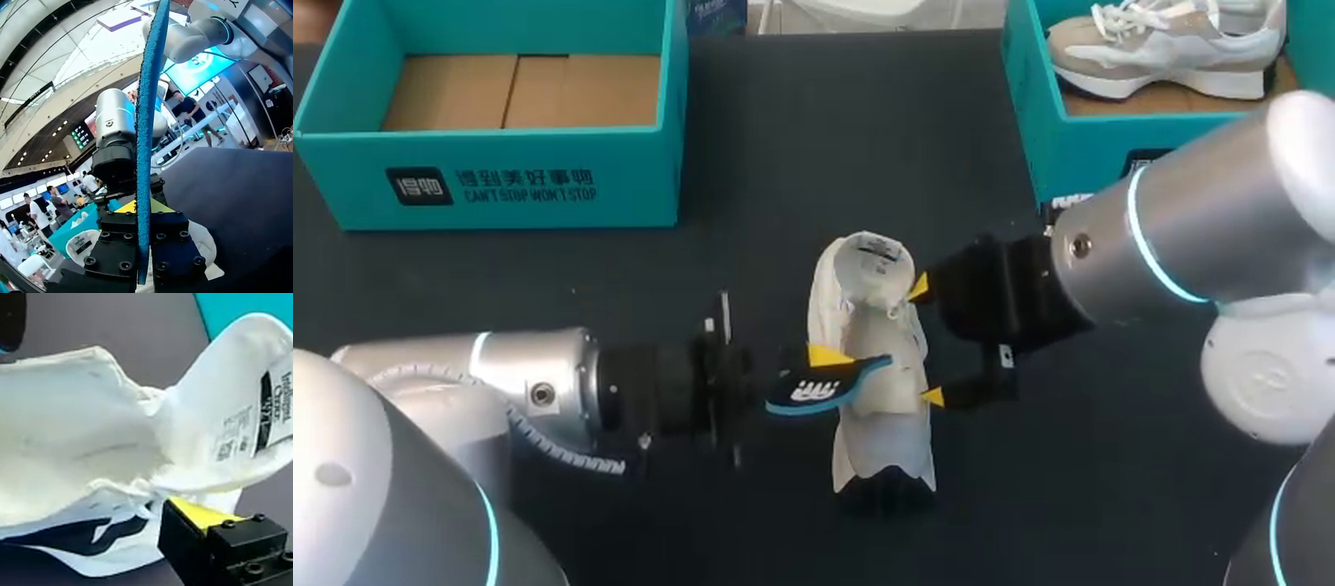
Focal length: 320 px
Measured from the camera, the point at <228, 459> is 5 inches away.
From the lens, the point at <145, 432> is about 7 inches away.
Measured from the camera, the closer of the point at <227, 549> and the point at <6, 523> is the point at <227, 549>.
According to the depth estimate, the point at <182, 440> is 6 inches from the camera.
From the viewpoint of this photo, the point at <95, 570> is 8 inches away.
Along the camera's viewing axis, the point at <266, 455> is 4 inches out.
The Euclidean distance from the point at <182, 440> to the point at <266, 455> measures 2 inches.
